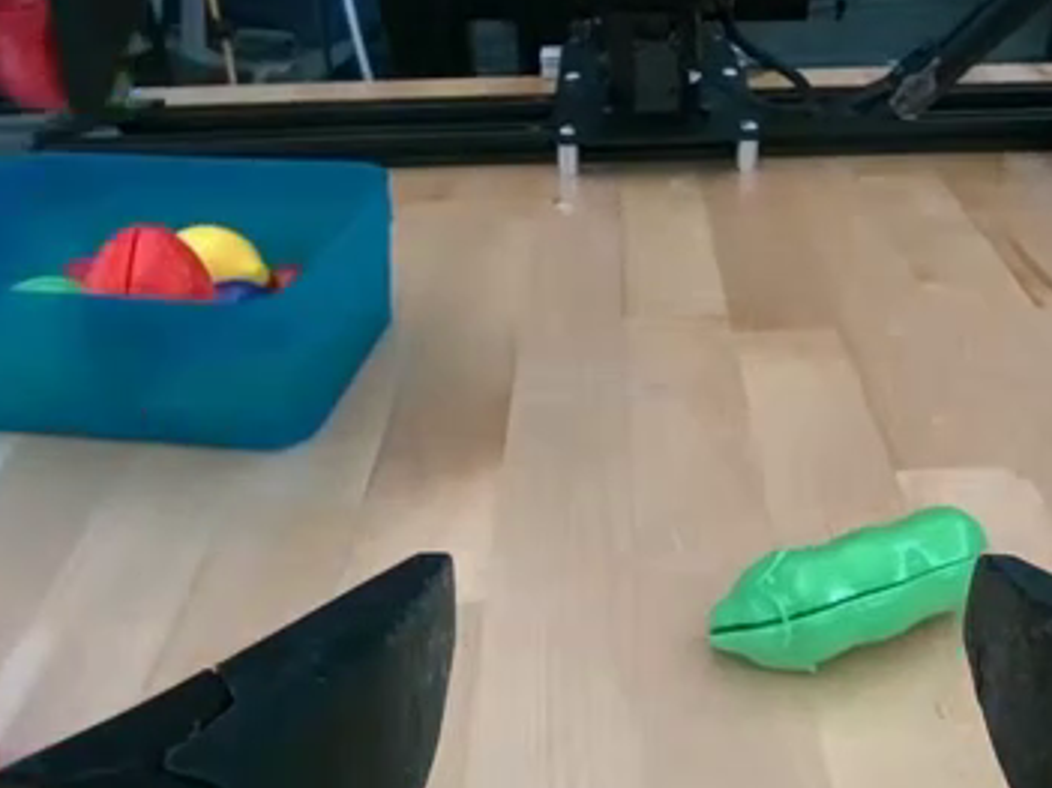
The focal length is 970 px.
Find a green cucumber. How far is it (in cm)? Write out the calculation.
Location: (849, 591)
Edge pixels: (833, 540), (863, 644)
Apparent size = √((863 − 833)² + (644 − 540)²) = 108 px
Actual size ≈ 2.9 cm
Depth = focal length × actual size / apparent size = 970 × 2.9 / 108 = 26.0 cm
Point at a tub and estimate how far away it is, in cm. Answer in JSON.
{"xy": [112, 316], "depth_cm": 32.7}
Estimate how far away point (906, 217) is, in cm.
51.4
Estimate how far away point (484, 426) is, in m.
0.370
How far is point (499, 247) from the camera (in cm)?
49.5
